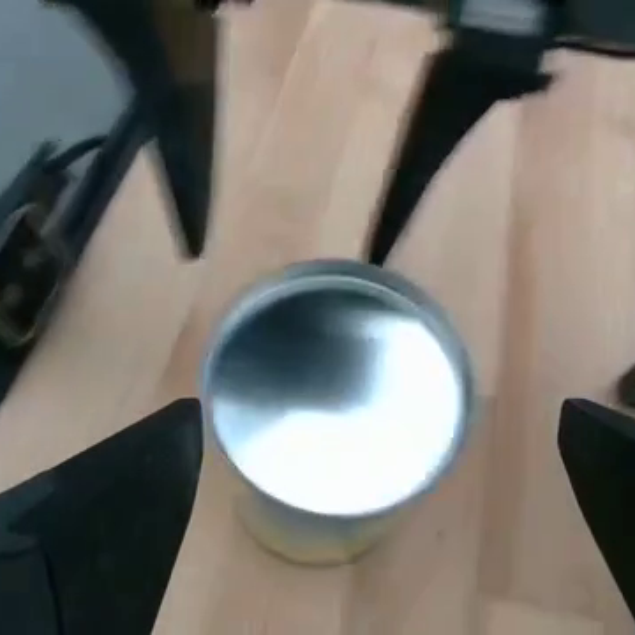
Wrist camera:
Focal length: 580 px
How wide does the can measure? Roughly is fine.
The real-world width of the can is close to 69 mm.
